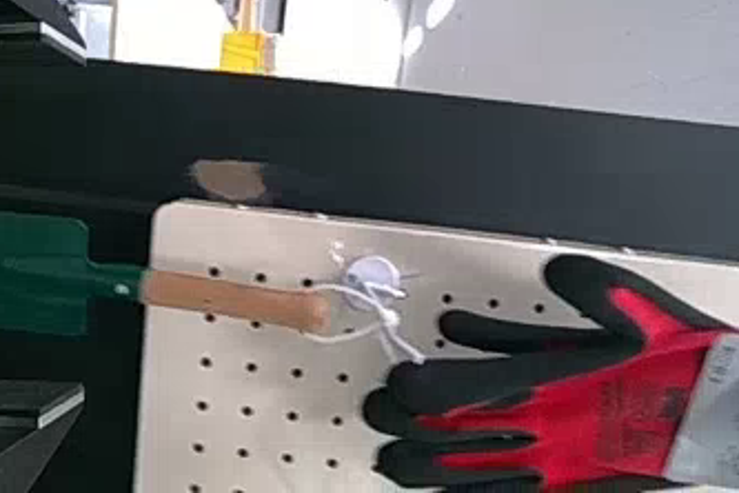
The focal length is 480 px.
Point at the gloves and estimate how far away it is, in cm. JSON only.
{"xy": [604, 403], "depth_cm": 20.9}
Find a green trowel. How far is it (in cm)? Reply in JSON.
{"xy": [3, 269], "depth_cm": 24.5}
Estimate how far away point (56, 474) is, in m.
0.355
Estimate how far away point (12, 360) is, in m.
0.346
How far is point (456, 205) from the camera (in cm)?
33.7
